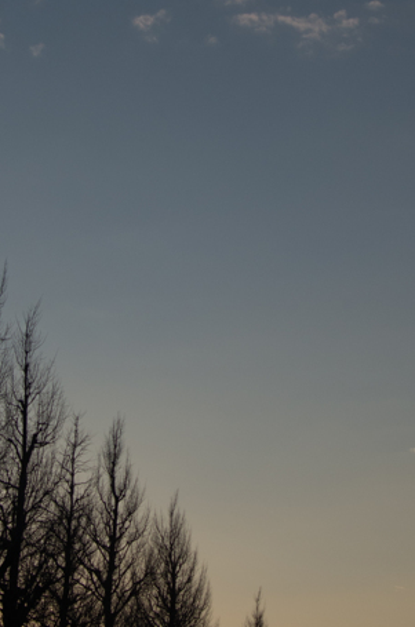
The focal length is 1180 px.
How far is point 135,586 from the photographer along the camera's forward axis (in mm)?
34438

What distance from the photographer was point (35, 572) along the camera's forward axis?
2624 cm

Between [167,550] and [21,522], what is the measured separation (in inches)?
540

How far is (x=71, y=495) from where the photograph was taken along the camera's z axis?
3246cm

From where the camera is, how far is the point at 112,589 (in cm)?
3400

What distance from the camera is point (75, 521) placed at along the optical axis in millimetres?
31984

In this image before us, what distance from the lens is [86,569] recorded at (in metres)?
32.4

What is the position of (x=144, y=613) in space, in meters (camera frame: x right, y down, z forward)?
(-1.98, 9.32, 37.33)

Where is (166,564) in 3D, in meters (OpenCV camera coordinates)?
(-1.39, 8.36, 40.02)

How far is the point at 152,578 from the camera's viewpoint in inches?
1450

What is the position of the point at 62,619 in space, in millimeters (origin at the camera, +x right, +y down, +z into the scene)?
(-3392, 7136, 28065)

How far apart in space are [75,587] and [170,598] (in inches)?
363

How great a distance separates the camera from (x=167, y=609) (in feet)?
128

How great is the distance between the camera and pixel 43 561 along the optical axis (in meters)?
27.5
